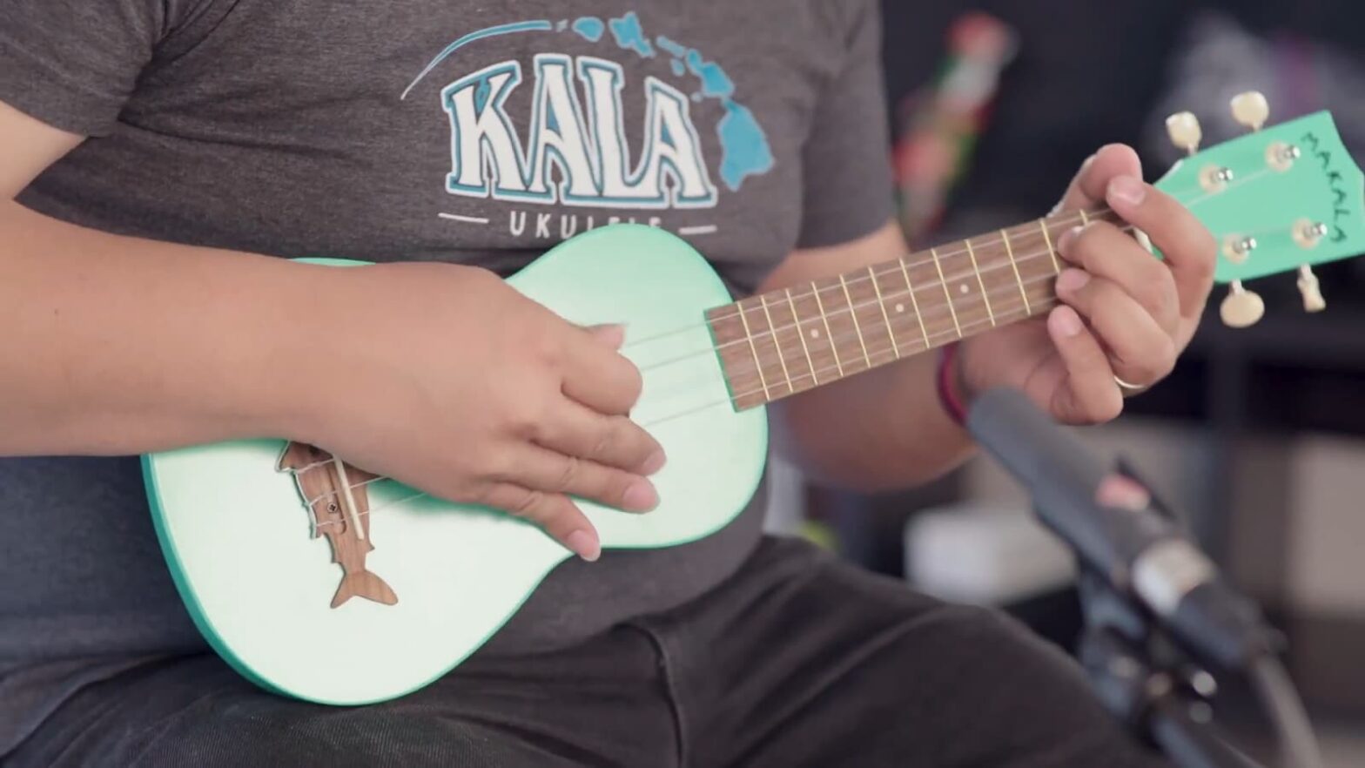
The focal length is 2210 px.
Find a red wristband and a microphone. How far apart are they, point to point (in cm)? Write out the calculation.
Red wristband: pixel (951, 386), depth ≈ 124.0 cm
Microphone: pixel (1119, 532), depth ≈ 86.5 cm
Offset across the image ≈ 6.1 cm
Depth offset = 124.0 − 86.5 = 37.5 cm
Distance = √(offset across the image² + depth offset²) = √(6.1² + 37.5²) = 38.0 cm
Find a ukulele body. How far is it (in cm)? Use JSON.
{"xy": [439, 542], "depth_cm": 105.4}
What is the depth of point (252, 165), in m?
1.054
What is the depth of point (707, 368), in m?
1.111
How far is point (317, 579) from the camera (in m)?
1.019
